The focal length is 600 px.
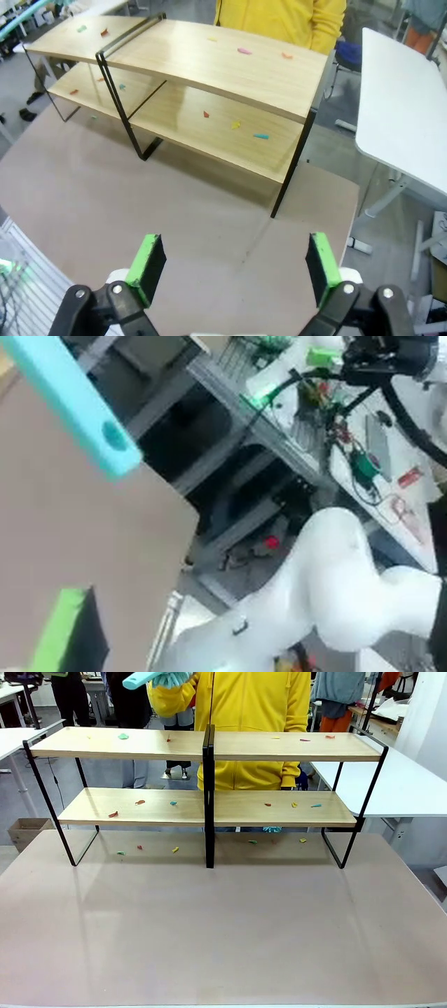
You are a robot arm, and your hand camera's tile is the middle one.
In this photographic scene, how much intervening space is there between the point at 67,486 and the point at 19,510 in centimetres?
13.6

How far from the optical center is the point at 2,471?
2.994 feet

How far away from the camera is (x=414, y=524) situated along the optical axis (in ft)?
9.175

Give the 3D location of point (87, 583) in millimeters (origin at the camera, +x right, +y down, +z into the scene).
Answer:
(-211, 124, 915)

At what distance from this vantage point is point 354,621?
94.0 centimetres

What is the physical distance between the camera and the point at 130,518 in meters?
1.094

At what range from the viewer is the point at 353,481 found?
2478 millimetres

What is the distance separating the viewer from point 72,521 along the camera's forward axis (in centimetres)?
97.4

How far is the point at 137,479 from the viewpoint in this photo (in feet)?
3.896

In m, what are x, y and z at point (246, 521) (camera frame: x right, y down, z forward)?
(0.097, 0.074, 2.537)

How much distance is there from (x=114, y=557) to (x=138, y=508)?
0.522 ft

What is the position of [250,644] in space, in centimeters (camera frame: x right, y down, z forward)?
(4.6, 25.5, 107.3)

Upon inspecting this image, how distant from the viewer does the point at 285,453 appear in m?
2.268

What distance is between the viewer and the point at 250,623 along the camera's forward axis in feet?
3.486
